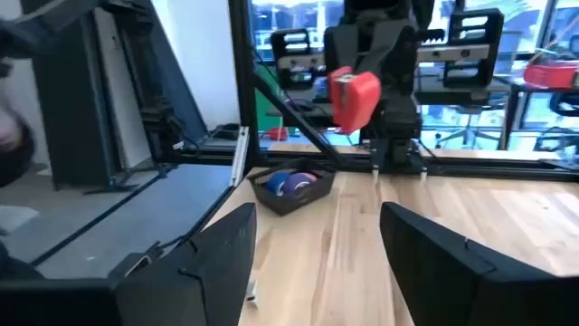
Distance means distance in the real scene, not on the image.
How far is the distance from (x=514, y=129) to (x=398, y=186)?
260.4cm

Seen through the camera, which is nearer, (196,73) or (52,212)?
(52,212)

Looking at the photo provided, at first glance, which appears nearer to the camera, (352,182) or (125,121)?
(352,182)

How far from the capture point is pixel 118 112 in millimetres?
2806

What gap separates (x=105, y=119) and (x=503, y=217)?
3.043 meters

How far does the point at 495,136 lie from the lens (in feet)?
8.577

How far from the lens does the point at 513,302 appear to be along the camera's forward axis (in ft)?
0.164

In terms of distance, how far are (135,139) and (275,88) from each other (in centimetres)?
284.3

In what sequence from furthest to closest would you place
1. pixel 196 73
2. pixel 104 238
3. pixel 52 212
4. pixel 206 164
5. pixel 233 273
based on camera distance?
pixel 196 73
pixel 52 212
pixel 104 238
pixel 206 164
pixel 233 273

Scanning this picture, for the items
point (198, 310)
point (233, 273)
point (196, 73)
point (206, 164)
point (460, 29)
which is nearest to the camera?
point (198, 310)

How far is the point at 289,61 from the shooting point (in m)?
0.272

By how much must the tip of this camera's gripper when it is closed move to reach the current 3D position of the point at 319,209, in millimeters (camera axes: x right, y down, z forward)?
(37, 72, 462)

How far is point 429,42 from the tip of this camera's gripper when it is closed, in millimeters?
191

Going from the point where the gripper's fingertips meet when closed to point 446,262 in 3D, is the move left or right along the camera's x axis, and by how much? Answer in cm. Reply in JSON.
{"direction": "right", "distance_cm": 2.4}

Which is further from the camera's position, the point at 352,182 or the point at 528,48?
the point at 528,48

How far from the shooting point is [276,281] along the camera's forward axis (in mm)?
407

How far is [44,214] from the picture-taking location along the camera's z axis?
226.9 centimetres

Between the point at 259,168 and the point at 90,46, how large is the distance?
246.4 centimetres

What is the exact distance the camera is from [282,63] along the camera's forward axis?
27.3 centimetres

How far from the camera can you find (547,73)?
1.924 metres

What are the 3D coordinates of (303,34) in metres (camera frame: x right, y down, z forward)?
(0.007, -0.115, 0.262)

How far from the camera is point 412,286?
0.272 feet

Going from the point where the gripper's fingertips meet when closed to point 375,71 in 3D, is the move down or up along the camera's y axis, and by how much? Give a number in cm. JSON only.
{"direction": "up", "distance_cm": 8.1}

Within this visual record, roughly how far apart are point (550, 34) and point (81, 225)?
14.097ft

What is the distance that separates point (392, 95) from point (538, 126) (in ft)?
10.384

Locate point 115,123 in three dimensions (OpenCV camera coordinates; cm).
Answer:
(-170.9, -37.4, 276.0)

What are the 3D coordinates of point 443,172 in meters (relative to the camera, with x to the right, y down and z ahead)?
(0.346, 0.022, 0.683)
